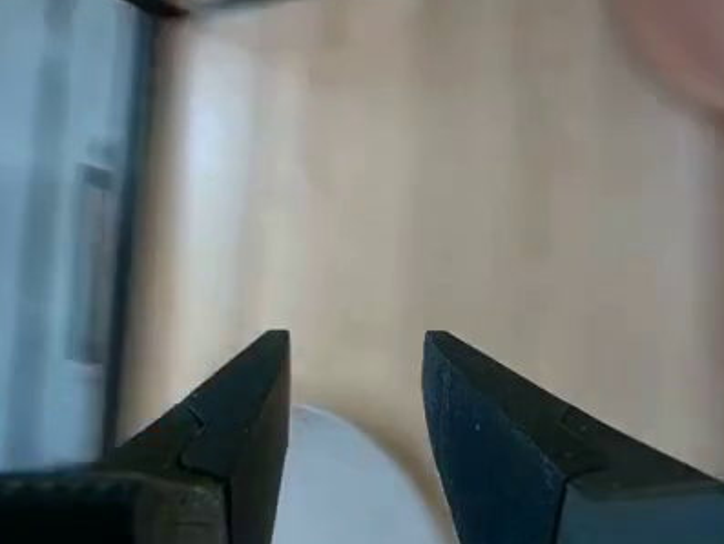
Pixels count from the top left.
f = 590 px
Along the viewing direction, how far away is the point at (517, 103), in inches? 11 inches
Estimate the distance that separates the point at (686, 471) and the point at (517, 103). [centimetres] 25 centimetres
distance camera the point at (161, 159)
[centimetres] 39 centimetres
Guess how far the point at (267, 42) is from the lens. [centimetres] 36 centimetres
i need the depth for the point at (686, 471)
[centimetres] 6 centimetres
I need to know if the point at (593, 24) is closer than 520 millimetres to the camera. Yes
